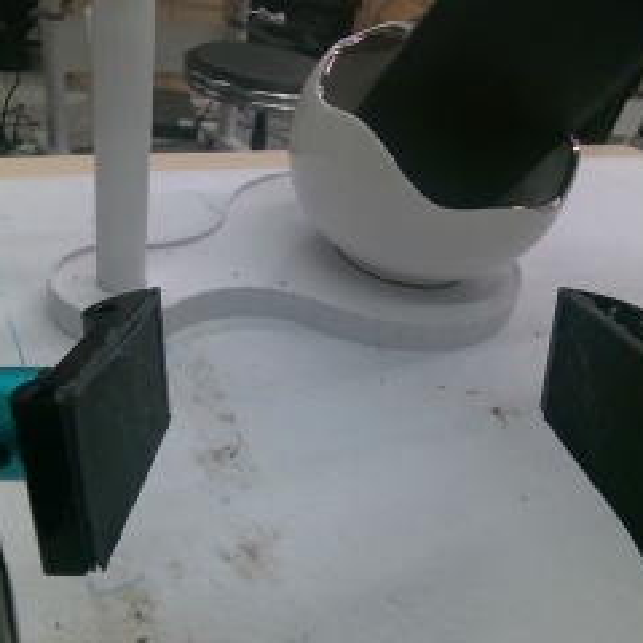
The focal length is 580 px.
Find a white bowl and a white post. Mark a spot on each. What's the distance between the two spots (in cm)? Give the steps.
White bowl: pixel (424, 245), depth ≈ 25.3 cm
White post: pixel (113, 218), depth ≈ 22.6 cm
Gap across the image ≈ 12.6 cm
Depth gap = 25.3 − 22.6 = 2.7 cm
Distance = √(gap across the image² + depth gap²) = √(12.6² + 2.7²) = 12.9 cm
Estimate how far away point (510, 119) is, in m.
0.235
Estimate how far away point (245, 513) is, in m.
0.185
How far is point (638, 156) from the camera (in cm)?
64.8
